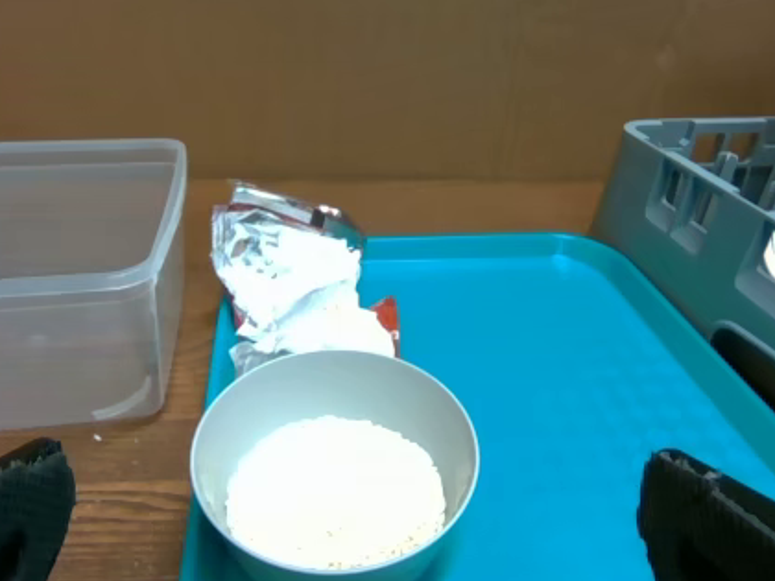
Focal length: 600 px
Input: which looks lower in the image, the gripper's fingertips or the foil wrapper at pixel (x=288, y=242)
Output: the gripper's fingertips
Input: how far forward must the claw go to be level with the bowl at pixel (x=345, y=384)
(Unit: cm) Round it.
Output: 17
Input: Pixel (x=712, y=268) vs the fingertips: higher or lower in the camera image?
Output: higher
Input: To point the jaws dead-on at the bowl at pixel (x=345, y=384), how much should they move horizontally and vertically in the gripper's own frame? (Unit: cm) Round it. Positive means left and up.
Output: 1, -12
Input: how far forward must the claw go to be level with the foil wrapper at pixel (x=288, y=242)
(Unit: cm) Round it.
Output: 28
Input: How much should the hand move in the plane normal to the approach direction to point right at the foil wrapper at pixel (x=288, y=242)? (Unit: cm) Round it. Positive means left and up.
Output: 5, -9
